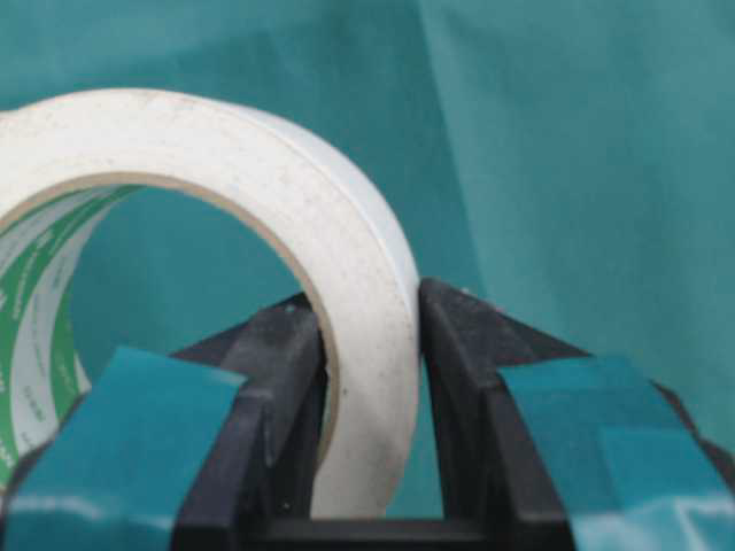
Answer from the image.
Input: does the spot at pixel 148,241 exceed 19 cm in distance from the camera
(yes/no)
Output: Yes.
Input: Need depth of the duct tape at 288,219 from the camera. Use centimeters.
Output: Maybe 12.7 cm.
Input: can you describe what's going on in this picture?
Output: a white roll of tape, with green and white printing on its inner core, is seen against a teal, cloth-like background. two dark gripper fingers with teal patches sit on either side of the roll's rim.
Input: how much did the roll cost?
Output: i can't tell the price from the photo.
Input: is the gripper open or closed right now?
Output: closed on the roll's rim
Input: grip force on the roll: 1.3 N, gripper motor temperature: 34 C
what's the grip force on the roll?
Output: 1.3 N
